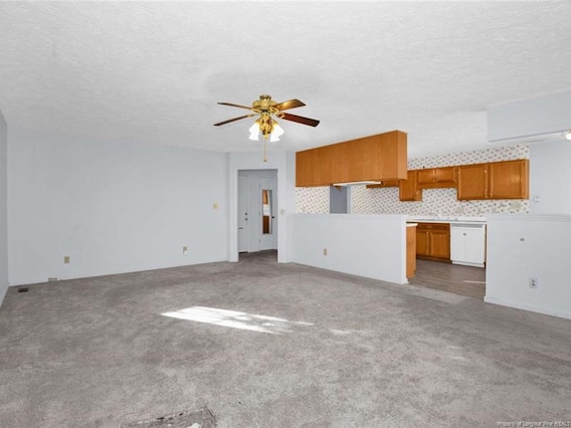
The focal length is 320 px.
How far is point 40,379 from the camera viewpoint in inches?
88.7

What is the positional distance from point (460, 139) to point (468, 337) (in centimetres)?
405

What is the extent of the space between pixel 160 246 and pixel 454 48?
5804mm

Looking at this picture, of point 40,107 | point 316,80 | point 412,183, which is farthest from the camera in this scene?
point 412,183

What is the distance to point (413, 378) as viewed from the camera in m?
2.27

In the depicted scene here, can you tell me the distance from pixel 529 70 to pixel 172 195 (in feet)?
19.3

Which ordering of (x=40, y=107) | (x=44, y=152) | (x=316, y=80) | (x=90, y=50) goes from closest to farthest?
1. (x=90, y=50)
2. (x=316, y=80)
3. (x=40, y=107)
4. (x=44, y=152)

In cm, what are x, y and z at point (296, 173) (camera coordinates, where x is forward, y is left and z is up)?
(717, -24, 92)

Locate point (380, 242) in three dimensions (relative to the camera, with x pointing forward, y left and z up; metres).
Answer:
(5.43, -1.63, -0.49)

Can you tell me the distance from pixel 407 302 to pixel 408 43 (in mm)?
3029

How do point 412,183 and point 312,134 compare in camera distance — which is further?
point 412,183

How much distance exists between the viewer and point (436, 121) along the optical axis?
15.2ft

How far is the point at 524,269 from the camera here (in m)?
3.94

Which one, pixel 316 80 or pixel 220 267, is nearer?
pixel 316 80

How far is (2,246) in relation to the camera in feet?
14.3

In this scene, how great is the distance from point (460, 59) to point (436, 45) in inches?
15.8

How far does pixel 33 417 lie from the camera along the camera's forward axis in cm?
184

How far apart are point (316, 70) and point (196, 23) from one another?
117 centimetres

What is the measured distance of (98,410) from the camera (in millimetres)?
1904

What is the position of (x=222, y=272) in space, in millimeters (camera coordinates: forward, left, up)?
(5945, 1183, -1107)

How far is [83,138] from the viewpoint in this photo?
554 cm

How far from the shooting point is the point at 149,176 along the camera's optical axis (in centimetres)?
623

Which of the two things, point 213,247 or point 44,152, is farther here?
point 213,247
